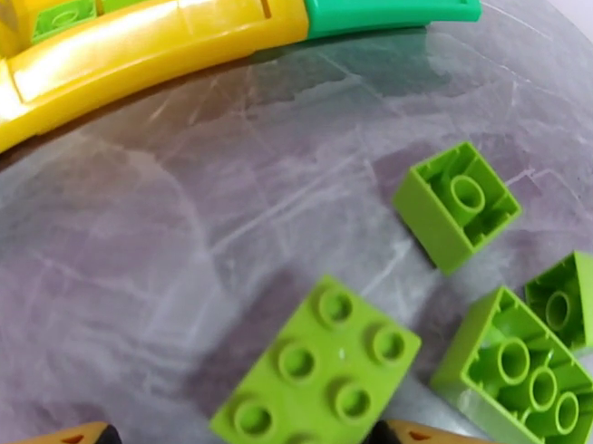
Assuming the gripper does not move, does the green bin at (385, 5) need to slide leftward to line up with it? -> yes
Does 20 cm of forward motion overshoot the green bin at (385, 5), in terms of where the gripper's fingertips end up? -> yes
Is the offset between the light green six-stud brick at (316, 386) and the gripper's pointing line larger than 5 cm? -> no
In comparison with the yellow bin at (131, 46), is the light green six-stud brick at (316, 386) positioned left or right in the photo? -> right
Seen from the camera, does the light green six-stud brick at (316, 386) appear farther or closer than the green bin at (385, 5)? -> closer
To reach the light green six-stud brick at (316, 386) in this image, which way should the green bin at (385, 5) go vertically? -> down
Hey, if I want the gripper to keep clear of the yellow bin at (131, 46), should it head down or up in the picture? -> down
